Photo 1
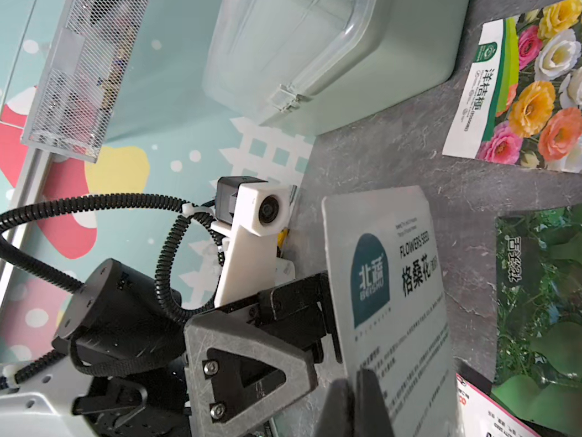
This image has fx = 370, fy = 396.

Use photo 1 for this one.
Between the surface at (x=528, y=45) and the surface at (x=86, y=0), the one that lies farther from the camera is the surface at (x=86, y=0).
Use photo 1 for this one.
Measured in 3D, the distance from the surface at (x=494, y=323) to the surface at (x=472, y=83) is 19.8 cm.
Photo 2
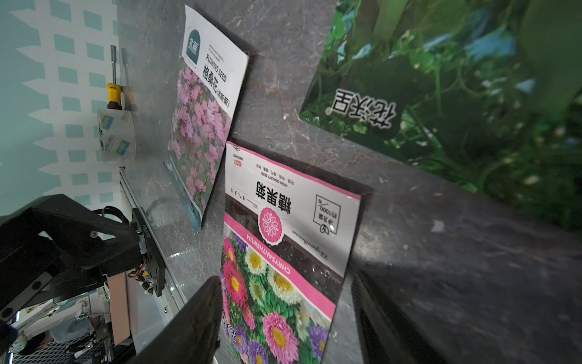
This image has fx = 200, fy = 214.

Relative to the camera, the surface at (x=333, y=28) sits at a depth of 9.4 cm.
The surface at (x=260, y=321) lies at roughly 15.8 cm from the camera.
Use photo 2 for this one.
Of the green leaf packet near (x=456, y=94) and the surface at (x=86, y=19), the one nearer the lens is the green leaf packet near (x=456, y=94).
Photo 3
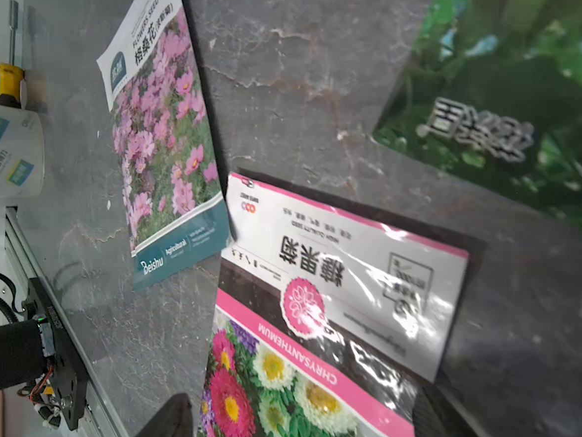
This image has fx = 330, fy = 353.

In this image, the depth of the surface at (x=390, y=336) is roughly 11.4 cm.
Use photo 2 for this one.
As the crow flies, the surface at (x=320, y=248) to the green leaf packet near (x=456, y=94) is 8.4 cm.
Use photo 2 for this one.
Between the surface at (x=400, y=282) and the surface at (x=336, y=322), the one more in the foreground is the surface at (x=400, y=282).
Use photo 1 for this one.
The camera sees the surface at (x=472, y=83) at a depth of 31.1 cm.
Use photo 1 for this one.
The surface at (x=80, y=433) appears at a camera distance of 35.1 cm.
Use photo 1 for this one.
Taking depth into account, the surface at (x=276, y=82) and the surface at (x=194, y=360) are 33.5 cm apart.
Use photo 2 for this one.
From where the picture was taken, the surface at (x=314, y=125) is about 10.4 cm away.
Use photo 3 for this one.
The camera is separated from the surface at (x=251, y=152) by 16.1 cm.
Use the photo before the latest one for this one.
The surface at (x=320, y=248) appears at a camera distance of 11.0 cm.
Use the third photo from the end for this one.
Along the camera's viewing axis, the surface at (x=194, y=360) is 22.2 cm out.
